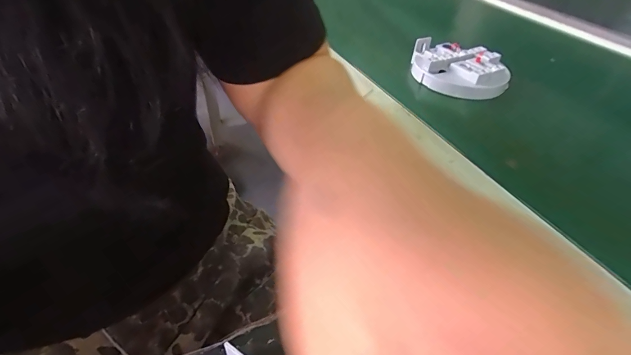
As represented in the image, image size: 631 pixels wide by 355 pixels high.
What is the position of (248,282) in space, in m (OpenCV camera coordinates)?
(-0.068, 0.106, 0.348)

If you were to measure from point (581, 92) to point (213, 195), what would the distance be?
2.369 ft

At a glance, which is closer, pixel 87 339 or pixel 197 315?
pixel 87 339

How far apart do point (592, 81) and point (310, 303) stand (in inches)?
29.37

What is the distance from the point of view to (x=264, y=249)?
362 millimetres

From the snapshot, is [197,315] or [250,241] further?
[250,241]

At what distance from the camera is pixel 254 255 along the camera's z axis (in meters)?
0.354

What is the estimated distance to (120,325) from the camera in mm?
264

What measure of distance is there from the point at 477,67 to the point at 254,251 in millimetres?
308

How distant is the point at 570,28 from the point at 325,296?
67.0cm

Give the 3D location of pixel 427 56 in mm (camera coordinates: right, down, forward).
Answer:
(129, -139, 408)

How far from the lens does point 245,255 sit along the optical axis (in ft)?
1.154

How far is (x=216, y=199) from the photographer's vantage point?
352 millimetres

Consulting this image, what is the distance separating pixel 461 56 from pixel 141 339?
16.73 inches

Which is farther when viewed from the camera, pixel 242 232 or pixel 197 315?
pixel 242 232

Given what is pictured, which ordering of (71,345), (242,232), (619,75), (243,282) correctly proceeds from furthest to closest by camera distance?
(619,75)
(242,232)
(243,282)
(71,345)

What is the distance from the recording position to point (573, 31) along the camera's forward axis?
1.803ft

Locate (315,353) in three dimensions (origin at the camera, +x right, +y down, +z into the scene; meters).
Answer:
(0.000, 0.040, 0.078)

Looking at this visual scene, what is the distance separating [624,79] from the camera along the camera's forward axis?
0.532 m

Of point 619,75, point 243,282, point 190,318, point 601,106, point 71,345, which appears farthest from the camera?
point 601,106

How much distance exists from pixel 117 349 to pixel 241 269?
0.381 feet

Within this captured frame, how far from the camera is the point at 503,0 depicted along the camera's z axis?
0.666 m

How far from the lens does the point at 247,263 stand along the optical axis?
344 millimetres
